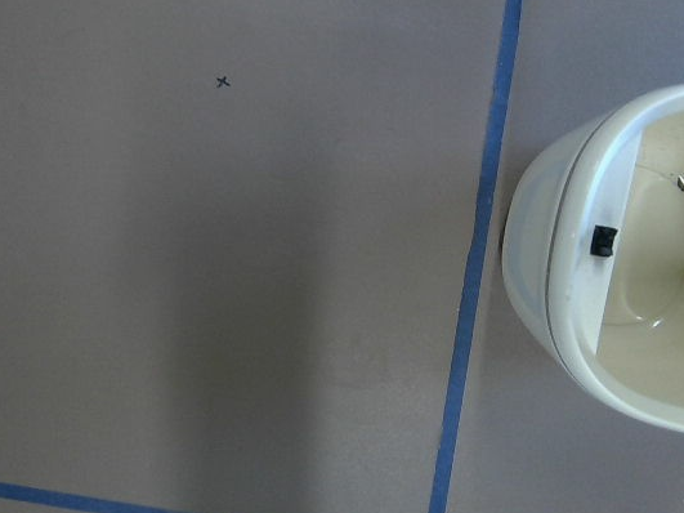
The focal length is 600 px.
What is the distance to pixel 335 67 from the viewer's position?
1.177 ft

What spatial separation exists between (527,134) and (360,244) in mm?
121

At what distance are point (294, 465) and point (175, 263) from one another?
14.9 cm

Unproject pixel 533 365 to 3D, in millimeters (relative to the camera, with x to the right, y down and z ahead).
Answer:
(119, 67, 368)

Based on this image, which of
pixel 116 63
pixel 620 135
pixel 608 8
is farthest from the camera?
pixel 116 63

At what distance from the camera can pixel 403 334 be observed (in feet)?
1.218

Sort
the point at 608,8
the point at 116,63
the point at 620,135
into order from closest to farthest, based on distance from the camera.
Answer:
the point at 620,135 → the point at 608,8 → the point at 116,63

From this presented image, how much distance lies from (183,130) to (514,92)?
203mm

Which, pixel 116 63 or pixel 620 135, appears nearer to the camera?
pixel 620 135

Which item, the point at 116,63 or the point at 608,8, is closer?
the point at 608,8

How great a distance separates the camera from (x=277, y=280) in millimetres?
374

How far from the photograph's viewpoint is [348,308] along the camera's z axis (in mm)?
372

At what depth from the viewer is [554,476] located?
0.373 metres

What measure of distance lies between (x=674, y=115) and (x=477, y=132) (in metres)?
0.144

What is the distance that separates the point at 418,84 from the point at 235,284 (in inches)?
6.57

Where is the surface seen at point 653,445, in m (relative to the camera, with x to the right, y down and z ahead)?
(0.193, 0.117, 0.367)

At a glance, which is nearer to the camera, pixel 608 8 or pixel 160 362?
pixel 608 8

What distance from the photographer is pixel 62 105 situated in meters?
0.372

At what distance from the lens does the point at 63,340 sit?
0.387 m

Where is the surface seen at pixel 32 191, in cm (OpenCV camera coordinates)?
(-19.4, -4.1, 37.9)

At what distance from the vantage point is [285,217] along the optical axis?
37.0 cm

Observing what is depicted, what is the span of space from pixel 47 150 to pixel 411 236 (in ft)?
0.766

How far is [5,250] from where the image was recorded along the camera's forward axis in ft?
1.260
